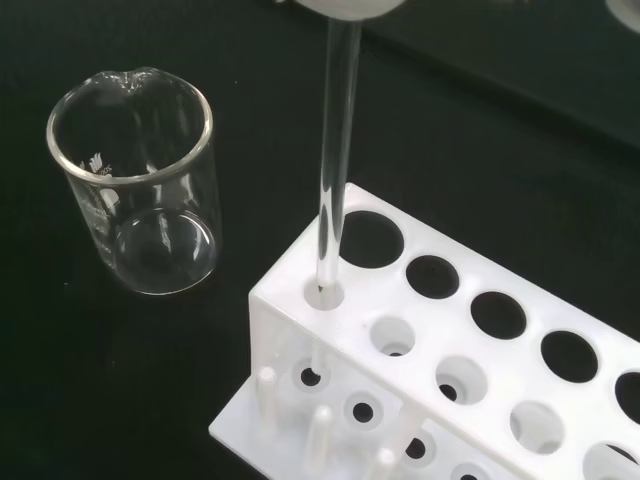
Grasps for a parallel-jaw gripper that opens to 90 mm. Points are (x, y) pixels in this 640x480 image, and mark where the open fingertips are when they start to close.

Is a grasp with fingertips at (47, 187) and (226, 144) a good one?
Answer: Yes

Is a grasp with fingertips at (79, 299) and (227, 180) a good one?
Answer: No

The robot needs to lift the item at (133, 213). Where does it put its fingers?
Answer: [[38, 186], [236, 148]]

